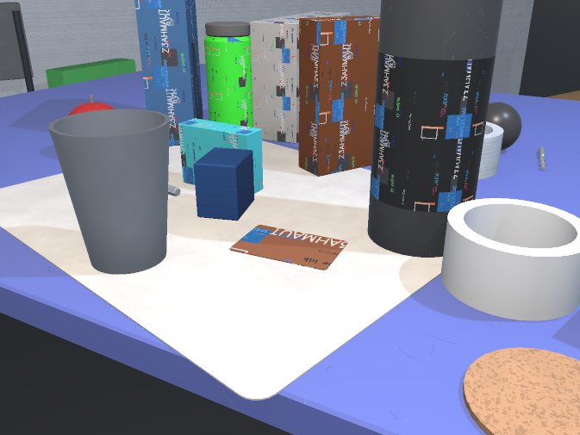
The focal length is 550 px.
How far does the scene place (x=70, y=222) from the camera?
506mm

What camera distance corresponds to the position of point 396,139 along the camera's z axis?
414 mm

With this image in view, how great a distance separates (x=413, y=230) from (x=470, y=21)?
0.159 meters

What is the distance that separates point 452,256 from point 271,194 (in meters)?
0.235

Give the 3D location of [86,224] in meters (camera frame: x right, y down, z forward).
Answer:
(-0.147, 0.005, 0.403)

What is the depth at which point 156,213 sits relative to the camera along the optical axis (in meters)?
0.412

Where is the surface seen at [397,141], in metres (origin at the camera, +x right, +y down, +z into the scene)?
(0.082, -0.058, 0.414)

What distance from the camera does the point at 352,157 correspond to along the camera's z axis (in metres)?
0.635

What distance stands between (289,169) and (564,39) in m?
2.076

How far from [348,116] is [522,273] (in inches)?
12.38

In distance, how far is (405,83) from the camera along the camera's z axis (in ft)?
1.294

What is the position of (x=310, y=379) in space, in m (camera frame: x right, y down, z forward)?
(0.012, 0.092, 0.311)

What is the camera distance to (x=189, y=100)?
2.320ft

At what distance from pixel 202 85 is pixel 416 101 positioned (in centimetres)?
80.0

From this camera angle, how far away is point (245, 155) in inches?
20.24

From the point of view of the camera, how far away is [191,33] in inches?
28.77

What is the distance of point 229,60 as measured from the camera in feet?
2.297

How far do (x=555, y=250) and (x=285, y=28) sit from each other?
0.458m
